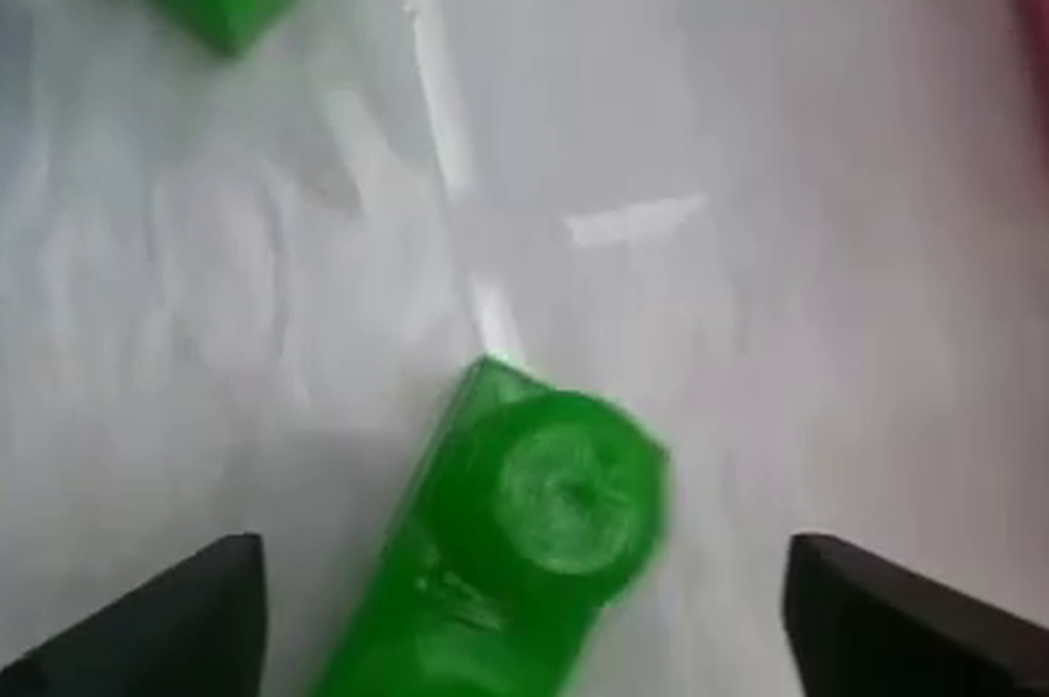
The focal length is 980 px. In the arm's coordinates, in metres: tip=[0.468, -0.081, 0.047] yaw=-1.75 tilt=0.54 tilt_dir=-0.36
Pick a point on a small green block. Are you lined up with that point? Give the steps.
Small green block: at (494, 608)
Spot straight below the gripper: (513, 592)
Error right in the image ~ -0.002 m
Error up in the image ~ -0.002 m
Image right, in the arm's axes = (cos(yaw), sin(yaw)) = (cos(-1.75), sin(-1.75)) = (-0.178, -0.984)
Image up, in the arm's axes = (-sin(yaw), cos(yaw)) = (0.984, -0.178)
Move = error right * image right + error up * image up = -0.002 * (-0.178, -0.984) + (-0.002) * (0.984, -0.178) = (-0.002, 0.002) m
Target = tip + move = (0.468, -0.081) + (-0.002, 0.002) = (0.466, -0.079) m
Length of the move = sqrt((-0.002)**2 + 0.002**2) = 0.003 m
Lined up (within 0.02 m)? 0.003 < 0.02, so yes
